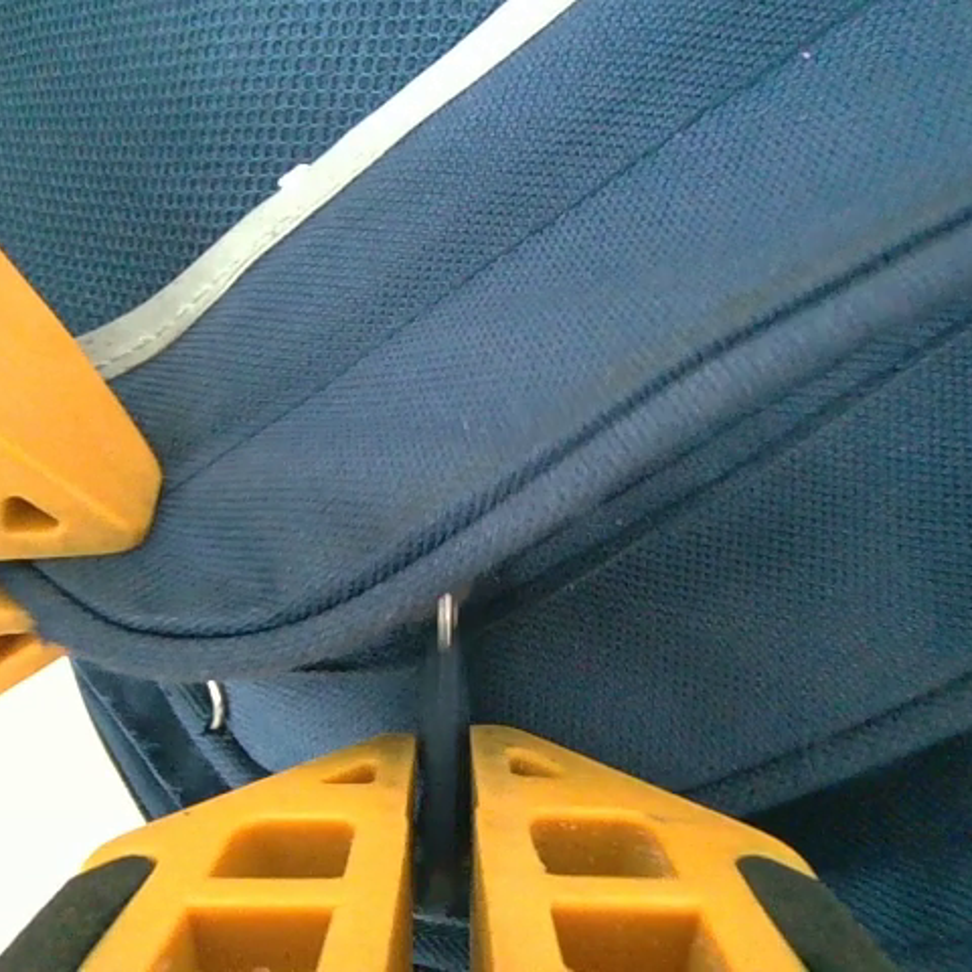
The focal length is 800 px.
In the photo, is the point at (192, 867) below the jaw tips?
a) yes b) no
a)
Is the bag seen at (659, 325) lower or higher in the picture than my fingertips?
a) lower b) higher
b)
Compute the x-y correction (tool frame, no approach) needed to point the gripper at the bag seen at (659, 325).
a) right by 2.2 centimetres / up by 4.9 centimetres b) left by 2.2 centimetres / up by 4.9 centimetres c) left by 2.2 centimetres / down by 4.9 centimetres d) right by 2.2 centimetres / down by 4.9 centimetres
a)
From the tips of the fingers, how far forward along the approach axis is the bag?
1.4 centimetres
